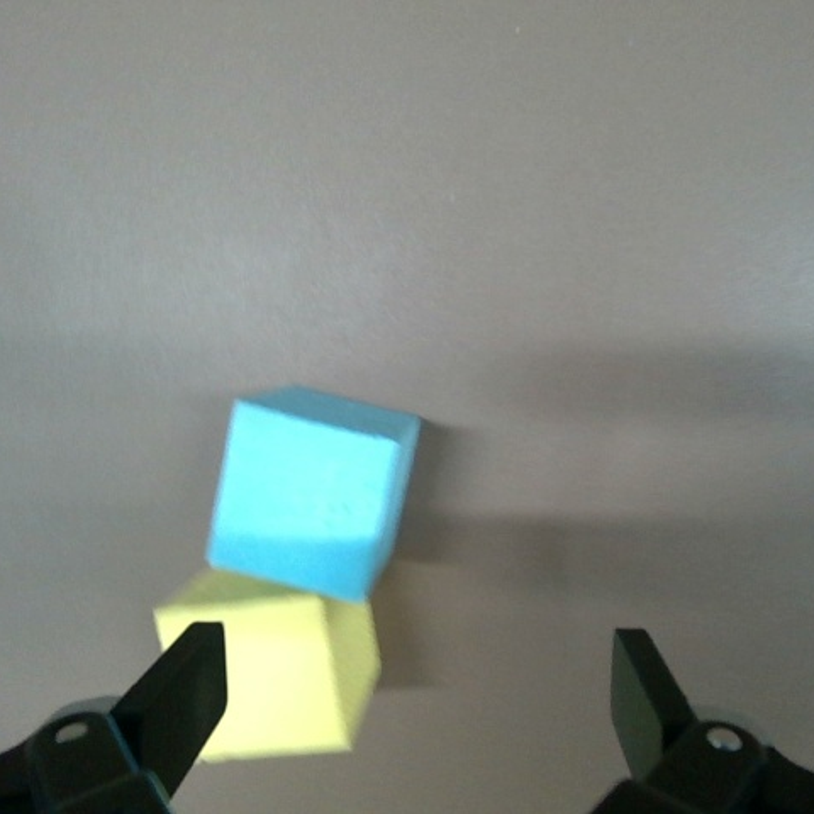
Q1. How much more forward travel do the fingers need to be level with the loose light blue block @ (311, 494)?
(a) 12 centimeters
(b) 7 centimeters
(c) 4 centimeters
(d) 3 centimeters
A1. (b) 7 centimeters

Q2. Teleop check — nudging the hand 4 centimeters forward, would it still be short of the yellow block @ (278, 663)?
(a) Yes
(b) No
A2. (a) Yes

Q3. Tell me the sideways offset of the yellow block @ (278, 663) relative to the end effector.
(a) 6 centimeters right
(b) 6 centimeters left
A3. (b) 6 centimeters left

Q4. how far to strafe and how far to raise or lower to aim at the loose light blue block @ (311, 494)
(a) 4 centimeters right and 3 centimeters down
(b) 4 centimeters left and 3 centimeters down
(c) 4 centimeters right and 3 centimeters up
(d) 4 centimeters left and 3 centimeters up
A4. (d) 4 centimeters left and 3 centimeters up

